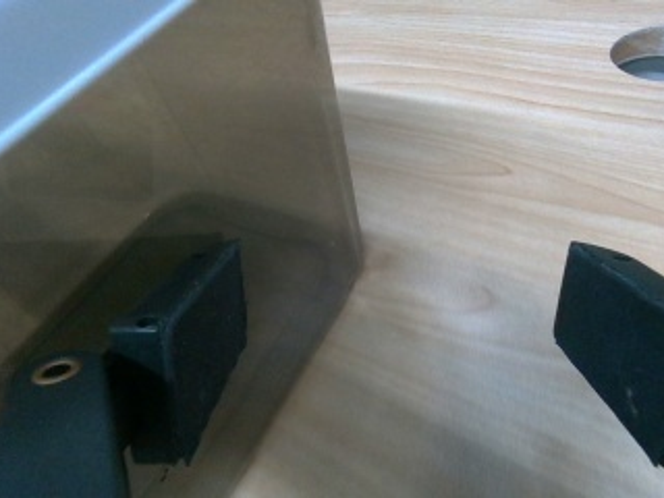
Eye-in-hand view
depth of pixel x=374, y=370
about 151 mm
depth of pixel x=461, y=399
about 138 mm
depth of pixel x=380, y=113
about 241 mm
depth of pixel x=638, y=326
about 73 mm
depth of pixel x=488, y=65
about 243 mm
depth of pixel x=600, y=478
about 115 mm
